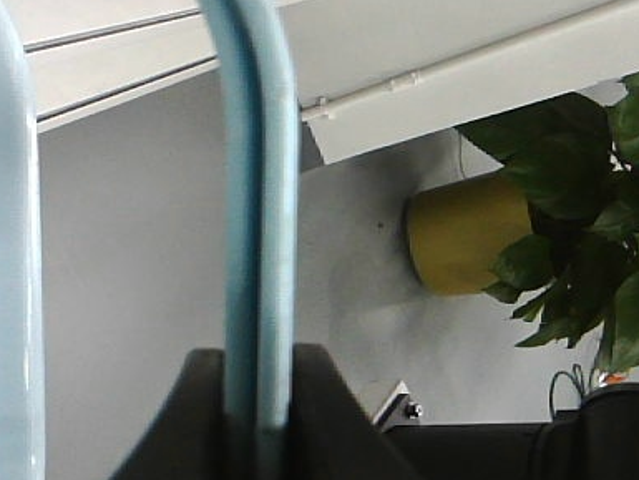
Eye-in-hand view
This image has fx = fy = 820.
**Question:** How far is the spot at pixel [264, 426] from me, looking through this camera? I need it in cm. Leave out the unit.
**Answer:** 9.9

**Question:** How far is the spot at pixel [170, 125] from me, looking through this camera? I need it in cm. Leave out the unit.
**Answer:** 139.1

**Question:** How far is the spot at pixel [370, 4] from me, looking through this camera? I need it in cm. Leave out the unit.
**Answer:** 130.1

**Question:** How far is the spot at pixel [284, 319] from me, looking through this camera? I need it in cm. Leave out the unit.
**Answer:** 10.1

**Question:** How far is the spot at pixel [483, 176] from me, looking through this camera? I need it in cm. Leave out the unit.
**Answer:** 176.1

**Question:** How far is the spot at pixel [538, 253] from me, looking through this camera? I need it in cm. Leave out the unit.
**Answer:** 159.3

